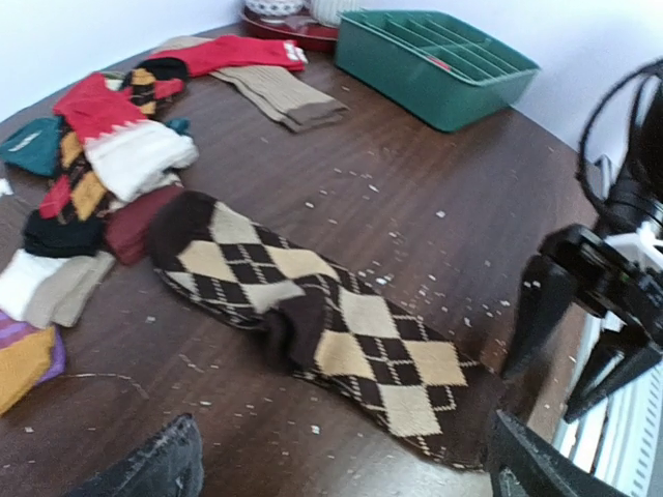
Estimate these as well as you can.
Operator: In the photo, does the green divided tray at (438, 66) appear to the left of the hand? Return a boolean.
Robot: False
Operator: i need the depth for the argyle sock at (348, 341)
Roughly is fine. Reply in plain English.
Robot: Around 22 centimeters.
Operator: Determine if the end effector, advanced 17 centimeters along its pointing direction, would still be short of the green divided tray. Return a boolean.
Robot: True
